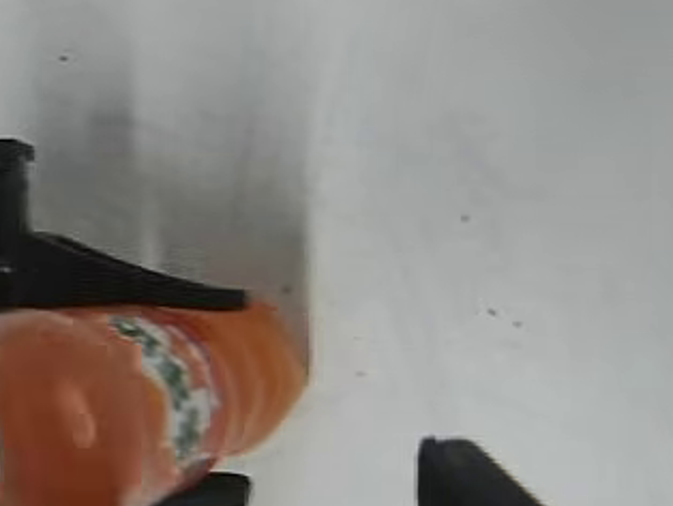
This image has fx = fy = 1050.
| the point at (429,275) depth beyond the bottle at (106,412) | 7 in |
| the point at (551,359) depth estimate | 15 in |
| the table at (554,153) depth from viewpoint | 15 in |
| camera depth of the point at (116,487) | 9 in |
| Euclidean the point at (429,275)–the bottle at (106,412) | 8 in |
| the point at (125,142) z distance from camera | 17 in |
| the point at (275,78) distance from viewpoint | 16 in |
| camera depth of the point at (545,80) | 15 in |
